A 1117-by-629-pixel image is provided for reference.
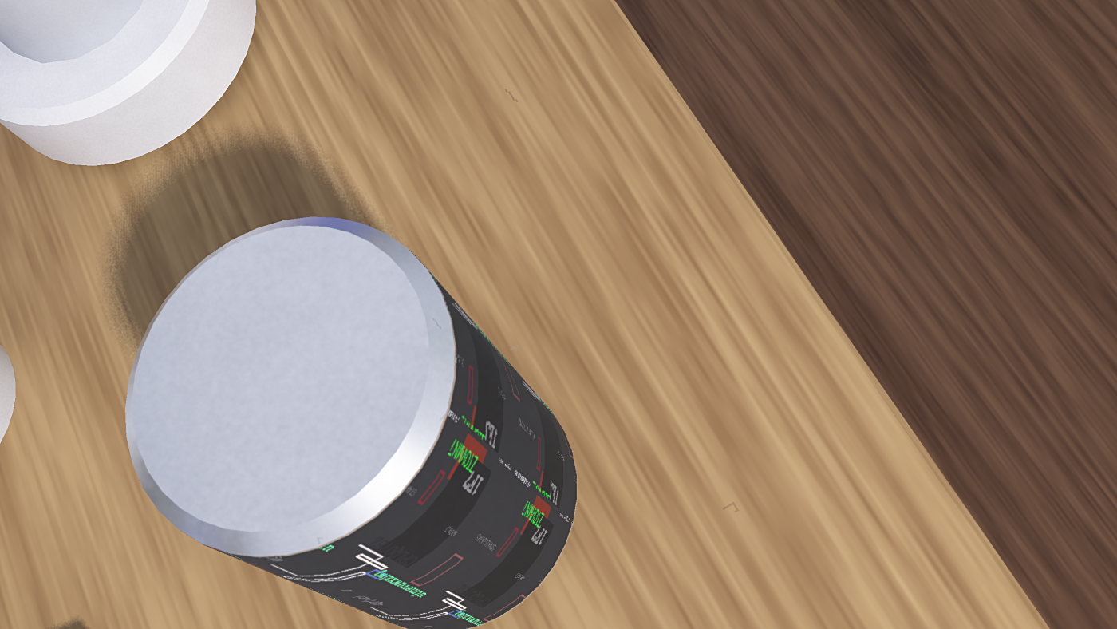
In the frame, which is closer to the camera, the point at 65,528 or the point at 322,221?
the point at 322,221

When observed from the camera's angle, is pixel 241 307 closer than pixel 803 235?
Yes

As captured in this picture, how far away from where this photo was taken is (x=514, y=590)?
33.8cm

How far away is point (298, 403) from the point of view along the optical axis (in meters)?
0.266

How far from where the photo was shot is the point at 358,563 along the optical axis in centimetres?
27.4

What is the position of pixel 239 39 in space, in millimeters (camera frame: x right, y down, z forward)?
(-105, -91, 437)

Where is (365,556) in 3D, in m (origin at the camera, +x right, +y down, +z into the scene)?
(-0.040, 0.050, 0.272)

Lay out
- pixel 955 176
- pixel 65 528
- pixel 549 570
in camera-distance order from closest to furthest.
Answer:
1. pixel 549 570
2. pixel 65 528
3. pixel 955 176

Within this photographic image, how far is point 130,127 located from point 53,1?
4.6cm

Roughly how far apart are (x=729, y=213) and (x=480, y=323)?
0.079 metres

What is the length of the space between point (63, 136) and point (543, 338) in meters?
0.172

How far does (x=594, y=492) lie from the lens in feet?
1.178

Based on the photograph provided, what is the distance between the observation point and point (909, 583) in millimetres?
329

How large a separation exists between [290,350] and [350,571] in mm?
48

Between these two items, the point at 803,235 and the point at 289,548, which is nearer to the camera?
the point at 289,548

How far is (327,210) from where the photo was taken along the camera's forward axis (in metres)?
0.415

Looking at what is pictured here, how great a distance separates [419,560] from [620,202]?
14.2 centimetres

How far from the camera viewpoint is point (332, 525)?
25.7cm

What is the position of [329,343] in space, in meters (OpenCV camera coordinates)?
(-0.047, 0.006, 0.269)

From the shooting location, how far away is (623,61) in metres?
0.407

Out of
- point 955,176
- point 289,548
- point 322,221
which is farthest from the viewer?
point 955,176

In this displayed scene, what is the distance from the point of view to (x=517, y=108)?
0.411 meters

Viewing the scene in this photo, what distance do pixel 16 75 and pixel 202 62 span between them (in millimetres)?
59
